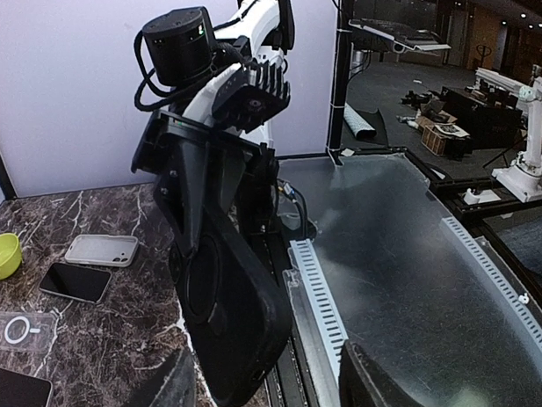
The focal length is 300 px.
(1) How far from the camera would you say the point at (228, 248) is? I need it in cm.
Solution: The point at (228, 248) sits about 15.6 cm away.
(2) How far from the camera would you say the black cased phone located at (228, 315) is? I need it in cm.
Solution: The black cased phone located at (228, 315) sits about 14.0 cm away.
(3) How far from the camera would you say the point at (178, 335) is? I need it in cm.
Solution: The point at (178, 335) sits about 39.8 cm away.
